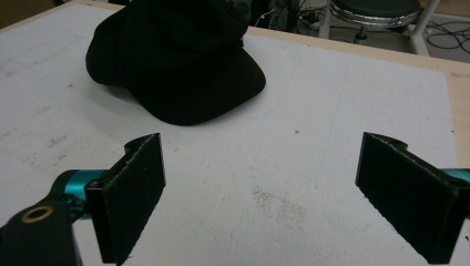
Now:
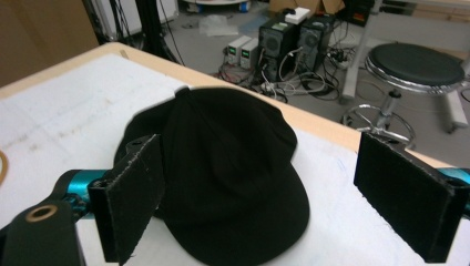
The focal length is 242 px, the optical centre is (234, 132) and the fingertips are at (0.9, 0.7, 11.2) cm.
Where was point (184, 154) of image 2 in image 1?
[145, 33]
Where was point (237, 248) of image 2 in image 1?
[200, 102]
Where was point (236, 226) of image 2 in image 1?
[198, 86]
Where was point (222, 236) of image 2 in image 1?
[186, 95]
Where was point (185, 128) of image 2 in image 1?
[144, 15]
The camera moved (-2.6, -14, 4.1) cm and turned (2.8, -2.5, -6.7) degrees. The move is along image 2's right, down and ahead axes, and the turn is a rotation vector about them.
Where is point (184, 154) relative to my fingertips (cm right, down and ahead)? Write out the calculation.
In image 1: (145, 33)
Lens distortion: small
Without the rotation = (145, 33) rotated by (-2.8, 2.5, 6.7) degrees = (169, 39)
Parallax in y = 39 - 154 = -115 px
Pixels from centre = 39 - 132 = -93 px
Depth = (focal length × move down - pixels from centre × move ahead) / parallax = (242 × (-14) - (-93) × 4.1) / (-115) = (-3388 - (-381.3)) / (-115) = -3006.7 / (-115) = 26.1 cm
Right of the camera = (x - centre x) × depth / focal length = (184 - 234) × 26.1 / 242 = -5.4 cm
Down from the camera = (y - centre y) × depth / focal length = (154 - 132) × 26.1 / 242 = 2.4 cm
From the fingertips = (right, down, depth) - fingertips = (-5.4, 2.4, 26.1) - (0.9, 0.7, 11.2) = (-6.3, 1.7, 14.9) cm
If I closed now, would that point be between the fingertips? no
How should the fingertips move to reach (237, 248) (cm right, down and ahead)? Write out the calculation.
In image 1: (200, 102)
Lens distortion: small
Without the rotation = (200, 102) rotated by (-2.8, 2.5, 6.7) degrees = (214, 111)
Parallax in y = 111 - 248 = -137 px
Pixels from centre = 111 - 132 = -21 px
Depth = (focal length × move down - pixels from centre × move ahead) / parallax = (242 × (-14) - (-21) × 4.1) / (-137) = (-3388 - (-86.1)) / (-137) = -3301.9 / (-137) = 24.1 cm
Right of the camera = (x - centre x) × depth / focal length = (237 - 234) × 24.1 / 242 = 0.3 cm
Down from the camera = (y - centre y) × depth / focal length = (248 - 132) × 24.1 / 242 = 11.6 cm
From the fingertips = (right, down, depth) - fingertips = (0.3, 11.6, 24.1) - (0.9, 0.7, 11.2) = (-0.6, 10.9, 12.9) cm
If I closed now, would that point be between the fingertips? no
